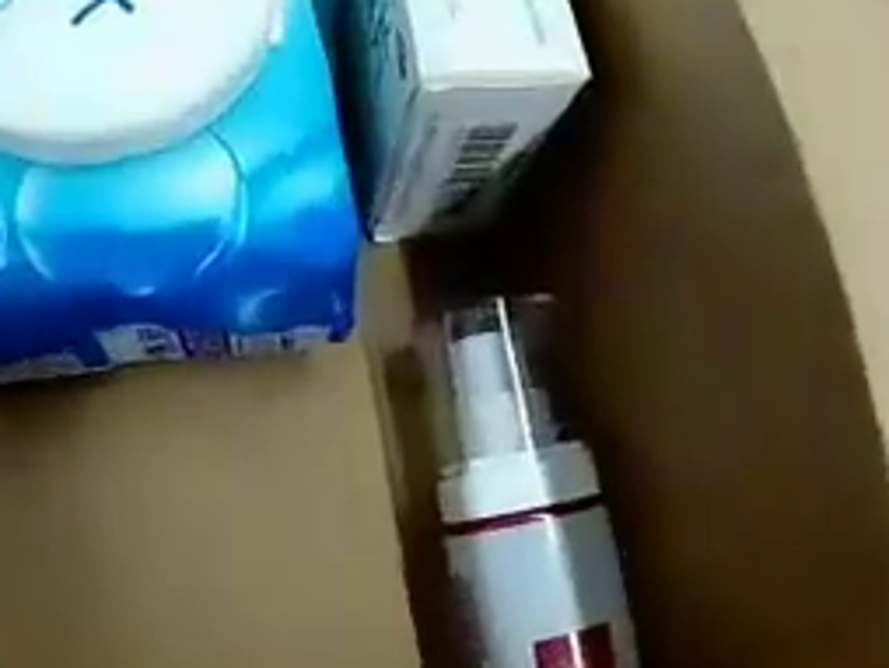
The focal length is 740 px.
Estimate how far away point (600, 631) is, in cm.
12.5
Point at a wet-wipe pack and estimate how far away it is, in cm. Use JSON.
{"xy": [85, 159], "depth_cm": 9.4}
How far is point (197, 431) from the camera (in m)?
0.144
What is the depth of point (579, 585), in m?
0.126
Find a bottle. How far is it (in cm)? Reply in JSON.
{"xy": [519, 484], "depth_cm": 12.8}
